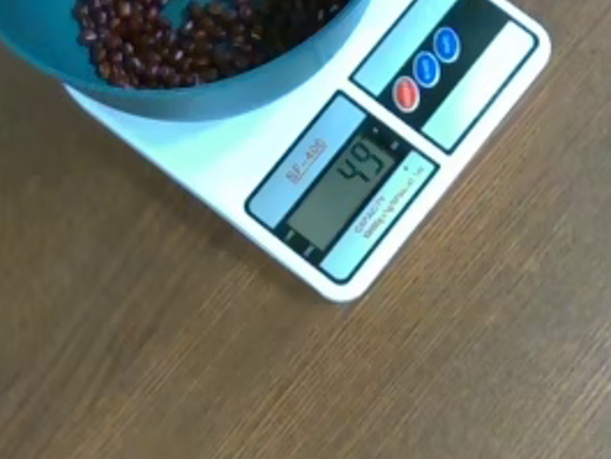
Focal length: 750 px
What's the z-distance of pixel (312, 171) from the camera in metres? Leave out the unit.
Answer:
0.326
Does the gap between the lens and pixel (61, 234) exceed 0.2m? Write 1 for yes and 0 for no.
Answer:
1
how far away is pixel (176, 360) from the camera in this shot
Answer in metres. Leave out the unit.
Answer:
0.326
